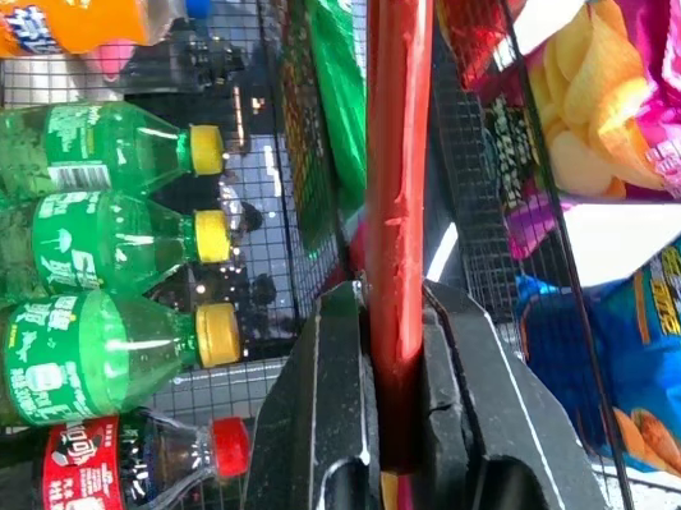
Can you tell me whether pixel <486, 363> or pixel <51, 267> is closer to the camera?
Pixel <486, 363>.
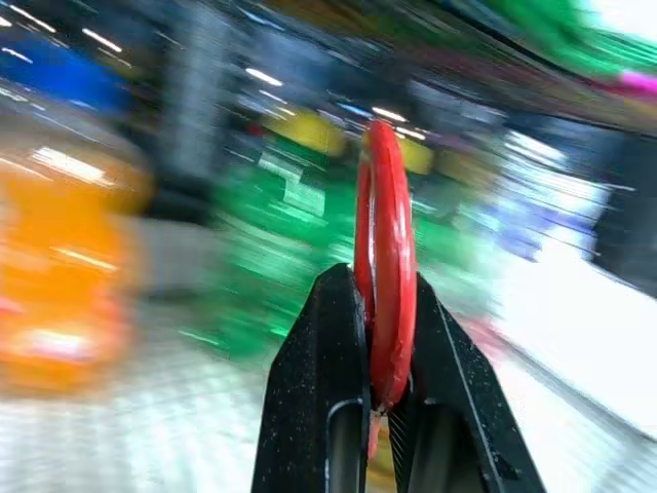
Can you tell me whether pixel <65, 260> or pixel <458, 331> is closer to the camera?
Pixel <458, 331>.
